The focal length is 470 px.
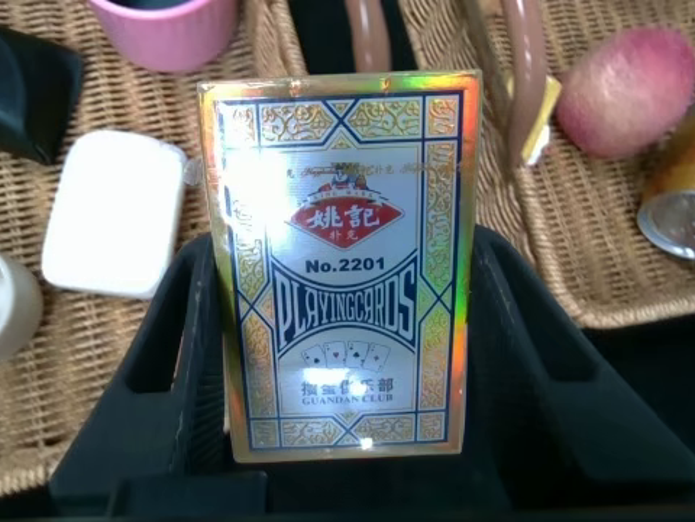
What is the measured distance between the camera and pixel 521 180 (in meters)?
0.245

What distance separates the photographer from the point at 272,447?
0.375 feet

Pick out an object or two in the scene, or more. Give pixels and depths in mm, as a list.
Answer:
- pink cup (165, 26): 231 mm
- white soap-like block (113, 213): 220 mm

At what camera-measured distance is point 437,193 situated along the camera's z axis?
0.102m

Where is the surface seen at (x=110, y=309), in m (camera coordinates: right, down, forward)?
(-0.127, 0.026, 0.238)

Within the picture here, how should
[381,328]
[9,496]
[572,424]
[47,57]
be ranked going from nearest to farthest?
1. [572,424]
2. [381,328]
3. [9,496]
4. [47,57]

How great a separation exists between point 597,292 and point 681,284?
0.208 ft

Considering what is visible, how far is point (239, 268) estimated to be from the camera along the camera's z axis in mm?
103

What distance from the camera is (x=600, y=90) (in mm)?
289

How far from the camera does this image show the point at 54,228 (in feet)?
0.693

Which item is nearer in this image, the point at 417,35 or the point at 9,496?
the point at 9,496

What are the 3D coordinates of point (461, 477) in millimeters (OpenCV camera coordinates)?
(63, 121, 268)

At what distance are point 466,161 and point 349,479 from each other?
0.207m

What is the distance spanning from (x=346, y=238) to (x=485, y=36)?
206 mm

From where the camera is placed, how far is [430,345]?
0.111m

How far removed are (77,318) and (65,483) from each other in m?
0.203

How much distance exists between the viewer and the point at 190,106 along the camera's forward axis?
276mm

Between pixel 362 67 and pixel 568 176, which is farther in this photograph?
pixel 568 176
